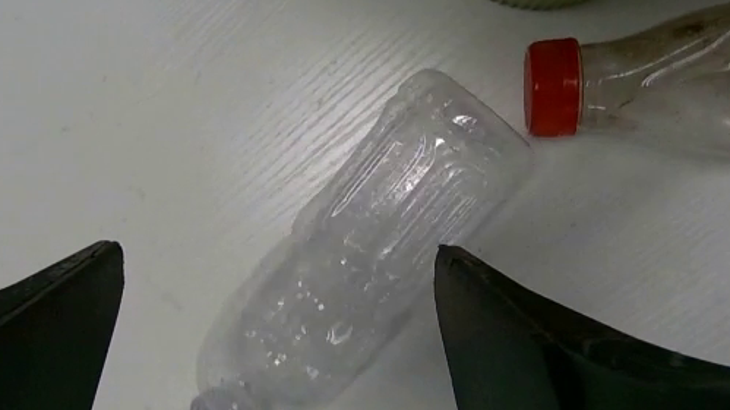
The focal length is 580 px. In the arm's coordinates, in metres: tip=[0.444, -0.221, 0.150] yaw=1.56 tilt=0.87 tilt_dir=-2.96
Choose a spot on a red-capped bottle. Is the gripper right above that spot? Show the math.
Red-capped bottle: at (680, 92)
Where the gripper would land: (351, 217)
Error right in the picture ≈ 0.133 m
Error up in the picture ≈ 0.053 m
Picture right, in the arm's axes = (cos(yaw), sin(yaw)) = (cos(1.56), sin(1.56)) = (0.011, 1.000)
Picture up, in the arm's axes = (-sin(yaw), cos(yaw)) = (-1.000, 0.011)
Move = error right × picture right + error up × picture up = 0.133 × (0.011, 1.000) + 0.053 × (-1.000, 0.011) = (-0.052, 0.134) m
New position = tip + move = (0.444, -0.221) + (-0.052, 0.134) = (0.392, -0.087) m
Length of the move = √((-0.052)² + 0.134²) = 0.144 m
Lined up (within 0.02 m)? 0.144 ≥ 0.02, so no
